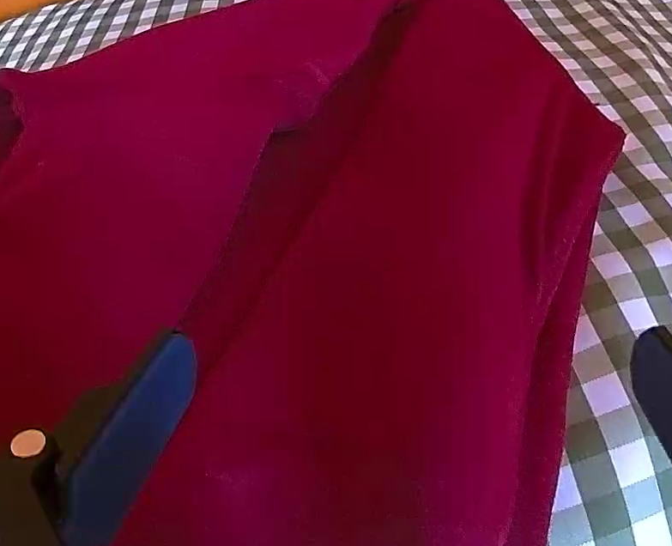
Query: Give me the range from the camera to pixel [112, 304]. Use cm. Just the number.
Result: 21.4
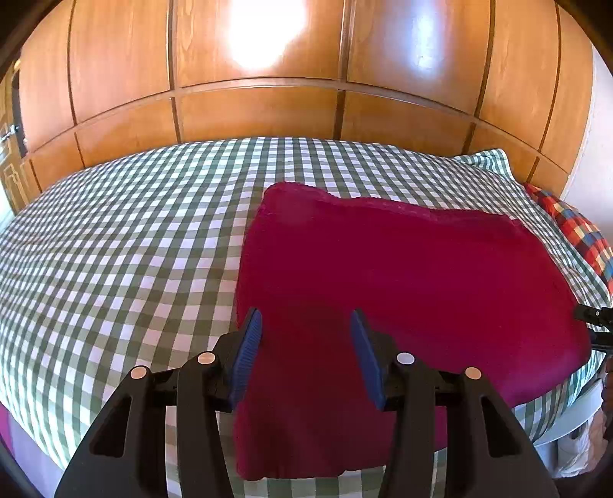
Query: Give me the range from the camera to pixel [295, 117]. Use cm. Just the number.
Result: 47.4
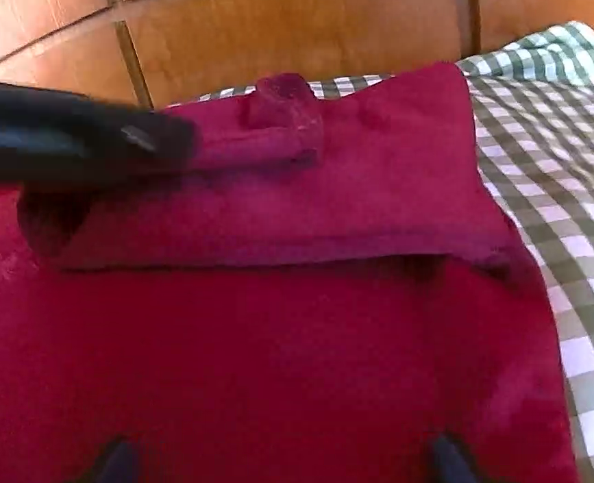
Query: Give me the range from the camera to pixel [56, 386]. Use cm. Just the number.
Result: 13.2
